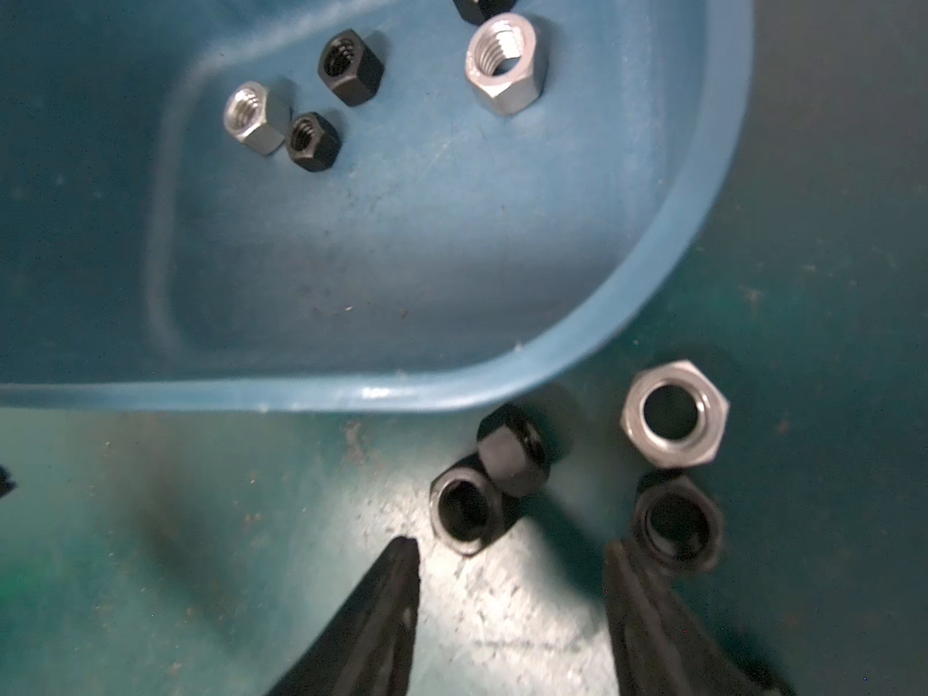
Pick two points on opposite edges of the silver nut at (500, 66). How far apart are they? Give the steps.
Real size ≈ 2.4 cm
Endpoints: (471, 84), (538, 45)
Apparent size = sqrt((538 - 471)^2 + (84 - 45)^2) = 78 px
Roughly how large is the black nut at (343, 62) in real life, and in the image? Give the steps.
Real size ≈ 2.7 cm
Endpoints: (326, 42), (373, 95)
Apparent size = sqrt((373 - 326)^2 + (95 - 42)^2) = 71 px
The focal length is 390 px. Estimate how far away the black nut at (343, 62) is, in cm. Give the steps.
Depth = focal length * real size / apparent size = 390 * 2.7 / 71 = 14.8 cm
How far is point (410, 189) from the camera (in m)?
0.150
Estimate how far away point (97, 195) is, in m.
0.166
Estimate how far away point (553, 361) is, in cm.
5.7
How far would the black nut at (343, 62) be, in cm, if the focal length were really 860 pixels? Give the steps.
Depth = focal length * real size / apparent size = 860 * 2.7 / 71 = 32.7 cm
